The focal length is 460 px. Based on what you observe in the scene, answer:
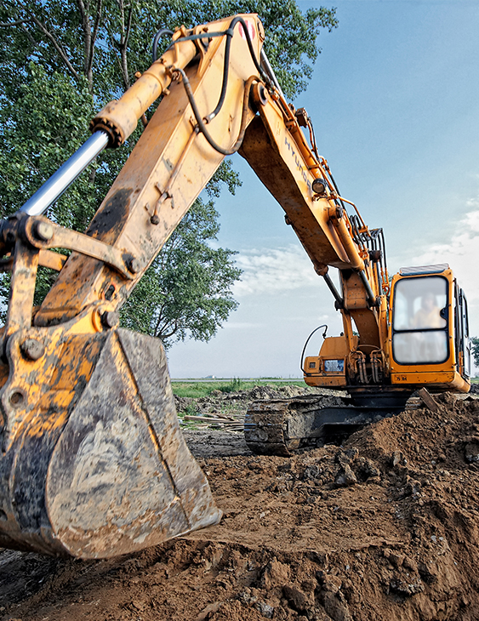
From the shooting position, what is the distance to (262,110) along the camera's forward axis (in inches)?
165

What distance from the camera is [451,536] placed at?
300 cm

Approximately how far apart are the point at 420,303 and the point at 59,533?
6.33 metres

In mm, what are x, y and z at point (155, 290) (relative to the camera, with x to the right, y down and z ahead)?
(-2322, -551, 12555)

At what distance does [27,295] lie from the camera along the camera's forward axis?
2059 mm

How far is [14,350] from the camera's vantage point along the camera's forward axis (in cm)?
194

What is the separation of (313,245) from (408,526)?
372 cm

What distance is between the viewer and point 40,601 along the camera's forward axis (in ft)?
9.07

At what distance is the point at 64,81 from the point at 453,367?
392 inches

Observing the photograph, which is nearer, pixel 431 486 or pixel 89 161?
pixel 89 161

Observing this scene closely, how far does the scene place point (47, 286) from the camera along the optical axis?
1016 cm

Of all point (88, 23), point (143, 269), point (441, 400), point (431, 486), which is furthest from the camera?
point (88, 23)

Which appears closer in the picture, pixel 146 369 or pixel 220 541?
pixel 146 369

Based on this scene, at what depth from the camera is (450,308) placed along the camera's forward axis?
6.71m

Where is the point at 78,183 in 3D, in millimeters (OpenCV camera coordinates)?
(-3768, -2980, 10672)

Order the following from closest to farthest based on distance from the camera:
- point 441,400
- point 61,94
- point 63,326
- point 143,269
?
point 63,326
point 143,269
point 441,400
point 61,94

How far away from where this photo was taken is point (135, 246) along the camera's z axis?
272cm

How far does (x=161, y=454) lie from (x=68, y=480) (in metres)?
0.51

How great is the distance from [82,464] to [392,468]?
10.6 ft

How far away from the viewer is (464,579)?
2.77 m

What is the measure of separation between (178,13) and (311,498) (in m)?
14.7

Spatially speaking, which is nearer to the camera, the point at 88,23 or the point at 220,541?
the point at 220,541

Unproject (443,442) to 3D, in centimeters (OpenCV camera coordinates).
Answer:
(215, 139, 480)
